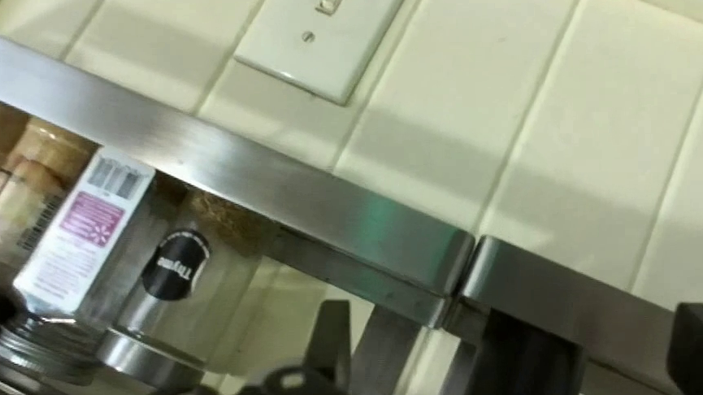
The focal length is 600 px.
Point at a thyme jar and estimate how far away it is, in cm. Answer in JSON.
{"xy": [175, 288], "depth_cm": 24.2}
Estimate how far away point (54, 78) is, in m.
0.233
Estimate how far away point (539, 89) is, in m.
0.326
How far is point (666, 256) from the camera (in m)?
0.302
